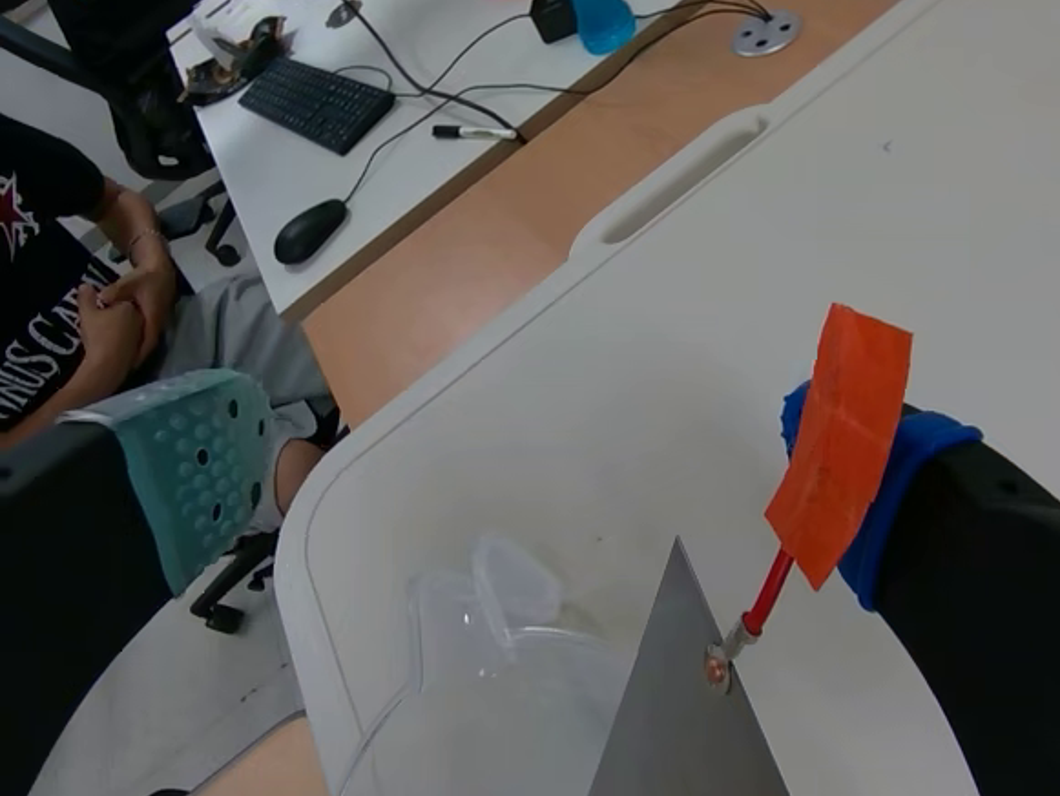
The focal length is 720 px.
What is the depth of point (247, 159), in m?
1.09
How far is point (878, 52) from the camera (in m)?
0.35
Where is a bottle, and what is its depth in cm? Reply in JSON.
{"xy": [606, 24], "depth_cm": 83.6}
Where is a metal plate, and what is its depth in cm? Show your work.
Pixel: (759, 37)
Edge pixels: (734, 43), (800, 23)
Span in pixels = sqrt((800 - 734)^2 + (43 - 23)^2) = 69 px
Actual span: about 7.0 cm
Depth = focal length * actual span / span in pixels = 720 * 7.0 / 69 = 73.0 cm
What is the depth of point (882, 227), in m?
0.30
